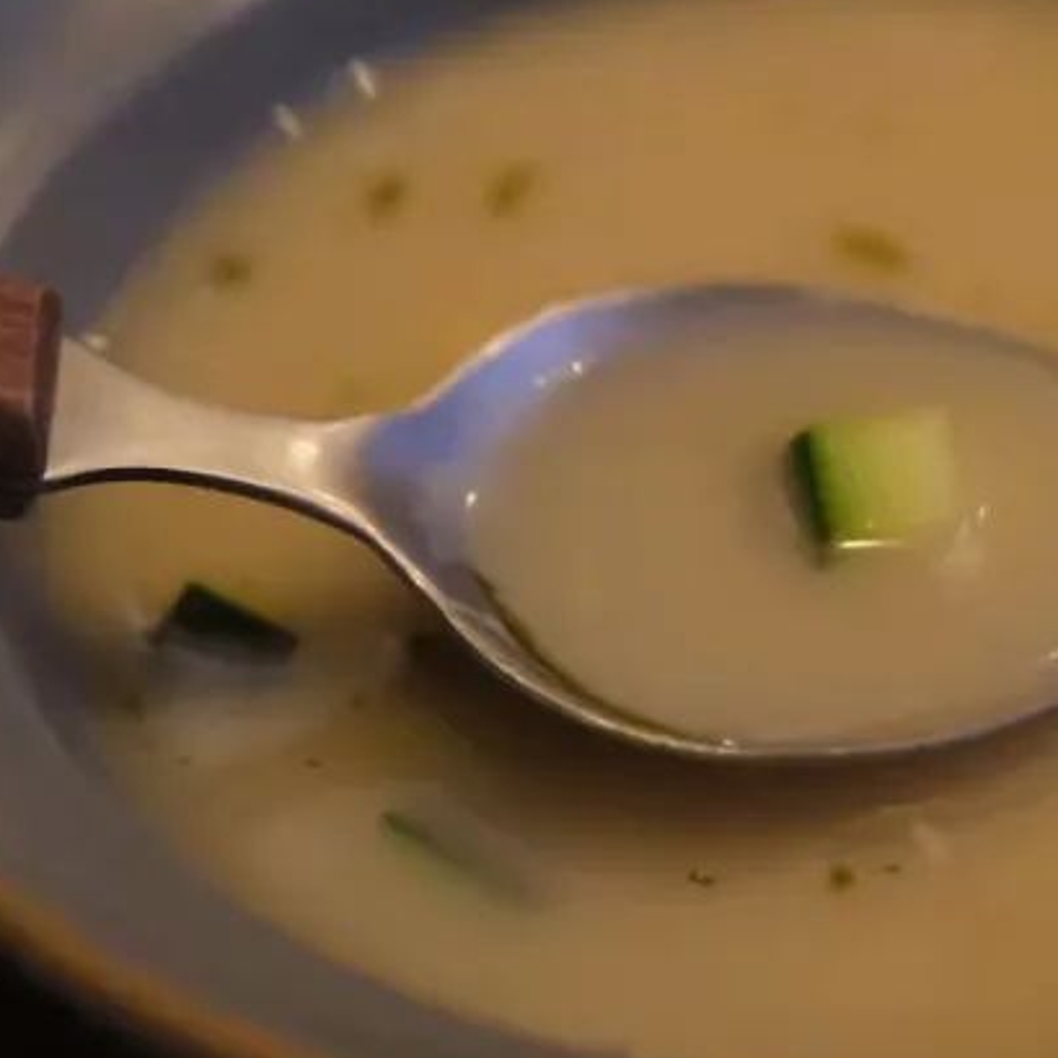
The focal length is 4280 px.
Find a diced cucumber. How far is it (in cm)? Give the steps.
Pixel: (878, 477)
Edge pixels: (800, 487), (958, 466)
Size in pixels = √((958 − 800)² + (487 − 466)²) = 159 px
Real size ≈ 1.3 cm
Depth = focal length × real size ÷ size in pixels = 4280 × 1.3 ÷ 159 = 35.0 cm
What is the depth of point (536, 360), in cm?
36.1
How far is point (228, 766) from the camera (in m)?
0.343
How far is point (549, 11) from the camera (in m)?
0.409
